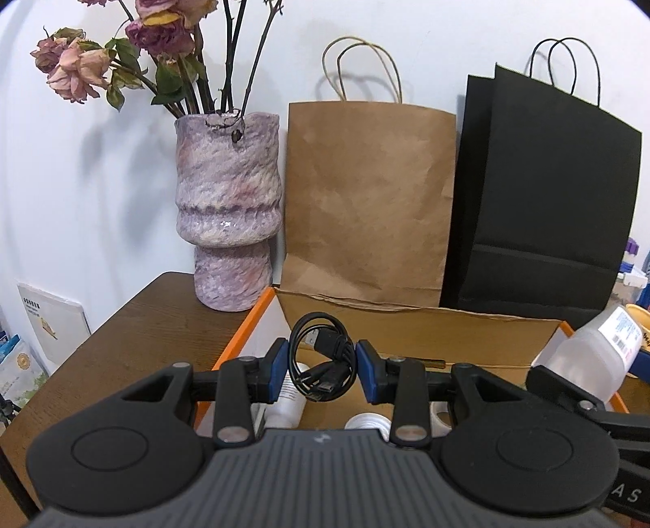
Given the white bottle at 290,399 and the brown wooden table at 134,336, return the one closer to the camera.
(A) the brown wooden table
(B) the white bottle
(B) the white bottle
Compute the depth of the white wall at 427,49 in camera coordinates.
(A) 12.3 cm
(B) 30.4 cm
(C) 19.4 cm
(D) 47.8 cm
(B) 30.4 cm
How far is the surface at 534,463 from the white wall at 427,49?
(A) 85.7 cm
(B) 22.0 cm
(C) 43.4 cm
(C) 43.4 cm
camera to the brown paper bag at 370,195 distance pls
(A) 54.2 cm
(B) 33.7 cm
(B) 33.7 cm
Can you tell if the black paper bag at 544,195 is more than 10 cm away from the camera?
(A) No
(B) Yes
(B) Yes
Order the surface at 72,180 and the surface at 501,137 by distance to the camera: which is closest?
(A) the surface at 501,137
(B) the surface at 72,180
(A) the surface at 501,137
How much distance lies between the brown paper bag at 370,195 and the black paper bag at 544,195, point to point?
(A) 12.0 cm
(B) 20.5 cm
(B) 20.5 cm
